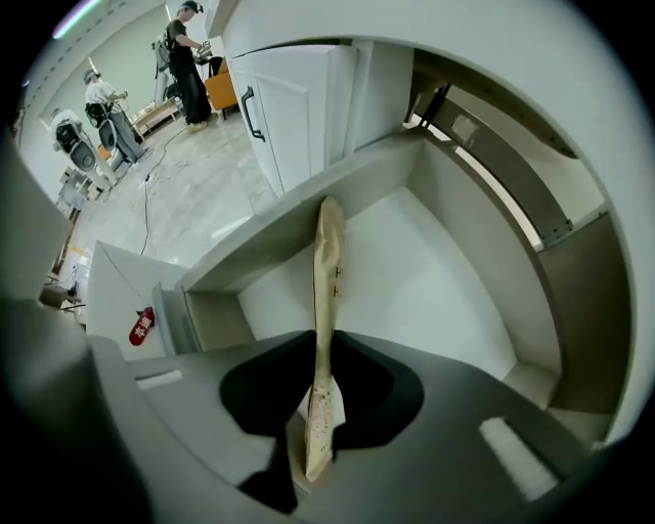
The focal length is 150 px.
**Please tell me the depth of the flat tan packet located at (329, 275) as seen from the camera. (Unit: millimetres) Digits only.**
103

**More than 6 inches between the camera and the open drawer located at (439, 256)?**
no

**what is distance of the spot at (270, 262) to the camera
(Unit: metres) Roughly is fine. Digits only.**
0.12

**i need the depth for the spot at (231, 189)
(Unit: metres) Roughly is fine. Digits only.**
0.79

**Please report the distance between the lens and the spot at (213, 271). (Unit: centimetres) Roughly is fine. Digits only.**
9

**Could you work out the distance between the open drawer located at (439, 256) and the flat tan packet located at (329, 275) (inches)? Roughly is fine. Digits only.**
4

